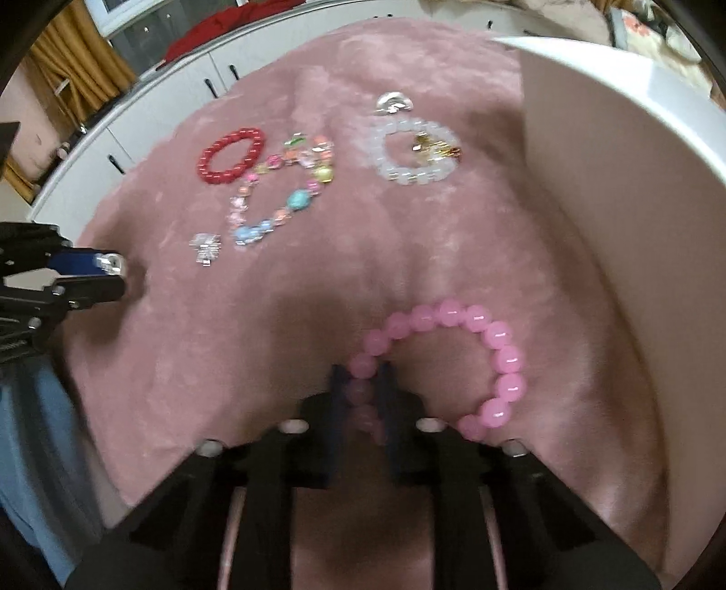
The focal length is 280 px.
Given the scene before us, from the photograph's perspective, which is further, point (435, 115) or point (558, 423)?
point (435, 115)

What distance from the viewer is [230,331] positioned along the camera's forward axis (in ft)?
0.421

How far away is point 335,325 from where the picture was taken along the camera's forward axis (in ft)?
0.392

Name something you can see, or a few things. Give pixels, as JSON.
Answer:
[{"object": "white box wall", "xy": [612, 191]}, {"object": "pink bead bracelet", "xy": [494, 344]}]

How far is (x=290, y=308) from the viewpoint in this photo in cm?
12.5

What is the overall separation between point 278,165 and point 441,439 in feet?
0.587

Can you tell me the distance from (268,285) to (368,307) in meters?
0.052

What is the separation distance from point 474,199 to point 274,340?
0.408ft

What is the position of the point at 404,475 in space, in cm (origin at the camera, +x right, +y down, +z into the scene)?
(1.2, 4.9, 6.6)

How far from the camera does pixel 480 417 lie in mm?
97

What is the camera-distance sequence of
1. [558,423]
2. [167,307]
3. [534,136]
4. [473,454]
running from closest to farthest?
[473,454]
[558,423]
[534,136]
[167,307]

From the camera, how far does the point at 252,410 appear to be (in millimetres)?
111

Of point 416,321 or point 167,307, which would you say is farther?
point 167,307

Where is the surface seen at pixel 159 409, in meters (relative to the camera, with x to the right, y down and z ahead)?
(-0.119, 0.063, 0.121)

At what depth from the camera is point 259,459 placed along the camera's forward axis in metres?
0.063

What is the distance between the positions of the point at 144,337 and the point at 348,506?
0.158 meters

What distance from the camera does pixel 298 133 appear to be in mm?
169

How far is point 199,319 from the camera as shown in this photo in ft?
0.446
